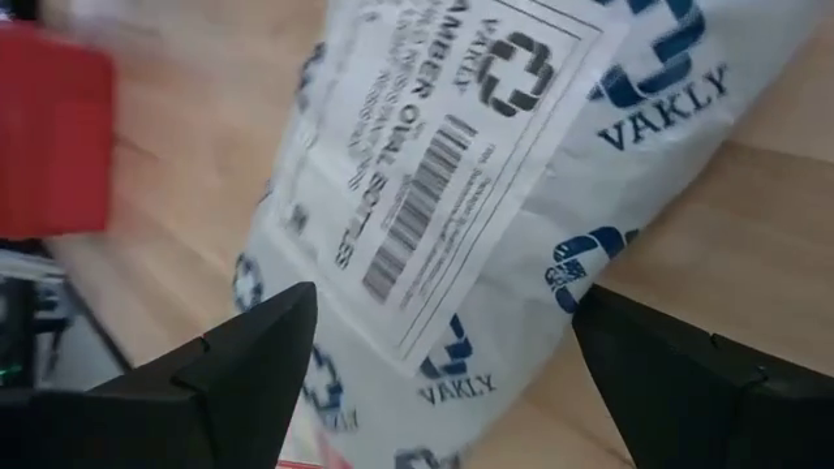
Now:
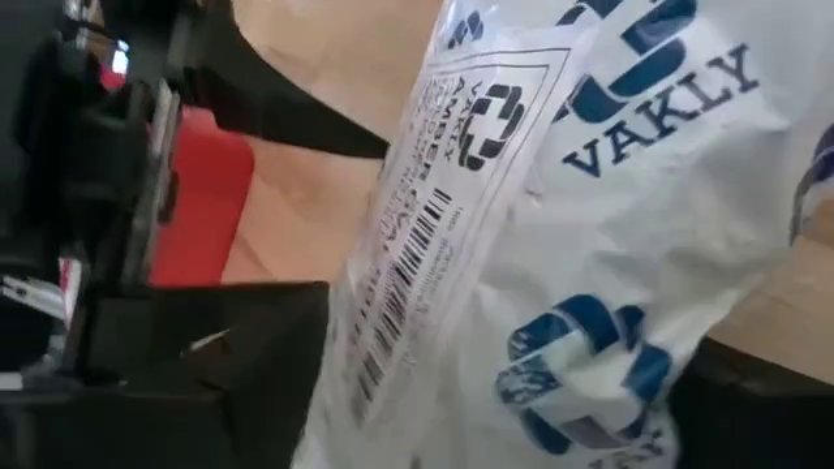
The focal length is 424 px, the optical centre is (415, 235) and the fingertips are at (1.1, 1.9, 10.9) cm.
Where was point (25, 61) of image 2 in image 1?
out of view
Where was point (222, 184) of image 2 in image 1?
[83, 89]
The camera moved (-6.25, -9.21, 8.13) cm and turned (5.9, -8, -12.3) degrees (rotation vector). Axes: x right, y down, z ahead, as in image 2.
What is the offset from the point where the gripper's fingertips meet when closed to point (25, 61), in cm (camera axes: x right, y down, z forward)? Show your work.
Same point in image 1: out of view, so can't triangulate
Estimated depth: about 11.6 cm
Right of the camera = (x - centre x) * depth / focal length = (25 - 415) * 11.6 / 424 = -10.7 cm
Down from the camera = (y - centre y) * depth / focal length = (61 - 235) * 11.6 / 424 = -4.8 cm
From the fingertips = (right, down, depth) - fingertips = (-10.7, -4.8, 11.6) - (1.1, 1.9, 10.9) = (-11.8, -6.7, 0.7) cm
Would the fingertips close on that exact spot? no
